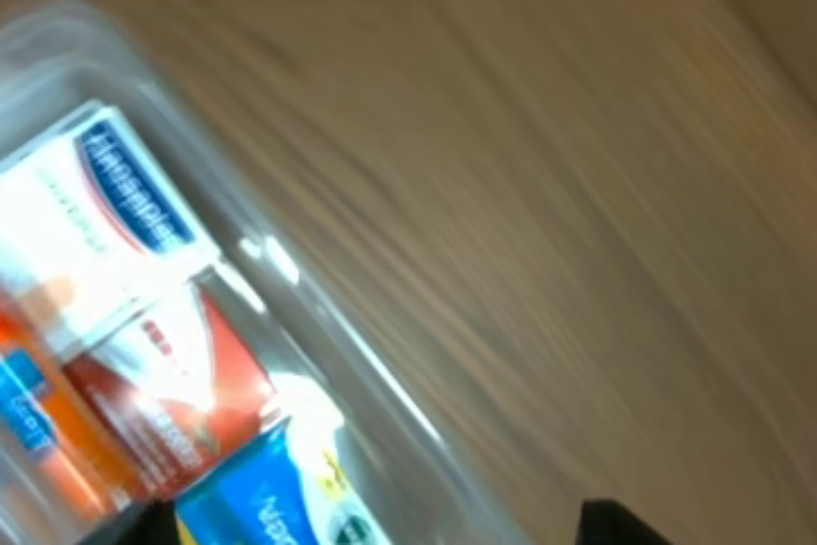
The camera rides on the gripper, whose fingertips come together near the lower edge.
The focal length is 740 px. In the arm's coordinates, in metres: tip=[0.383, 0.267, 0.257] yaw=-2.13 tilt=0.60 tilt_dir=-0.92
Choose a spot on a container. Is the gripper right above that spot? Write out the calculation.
Container: at (50, 64)
Where the gripper would land: (243, 419)
Gap right in the picture ≈ -0.080 m
Gap up in the picture ≈ 0.137 m
Picture right, in the arm's axes = (cos(yaw), sin(yaw)) = (cos(-2.13), sin(-2.13)) = (-0.531, -0.848)
Picture up, in the arm's axes = (-sin(yaw), cos(yaw)) = (0.848, -0.531)
Move = gap right × picture right + gap up × picture up = -0.080 × (-0.531, -0.848) + 0.137 × (0.848, -0.531) = (0.159, -0.005) m
Goal = tip + move = (0.383, 0.267) + (0.159, -0.005) = (0.542, 0.262) m
Distance to move = √(0.159² + (-0.005)²) = 0.159 m
Lined up (within 0.02 m)? 0.159 ≥ 0.02, so no
